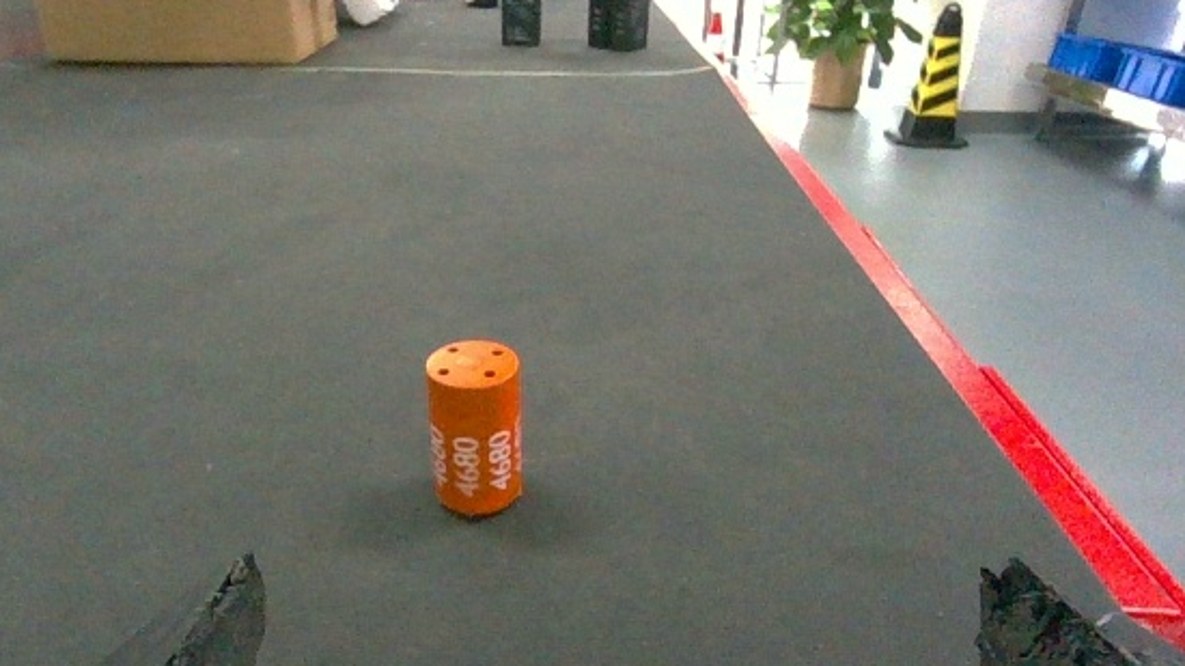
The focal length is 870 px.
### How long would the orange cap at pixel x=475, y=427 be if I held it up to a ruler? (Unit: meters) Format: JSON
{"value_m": 0.088}

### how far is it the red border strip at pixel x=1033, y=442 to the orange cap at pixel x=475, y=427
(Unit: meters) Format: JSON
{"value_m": 0.318}

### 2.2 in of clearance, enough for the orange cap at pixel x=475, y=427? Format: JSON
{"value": true}

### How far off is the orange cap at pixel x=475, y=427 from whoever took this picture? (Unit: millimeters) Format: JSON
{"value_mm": 403}

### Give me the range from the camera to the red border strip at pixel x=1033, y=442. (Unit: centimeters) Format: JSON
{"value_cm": 48.0}

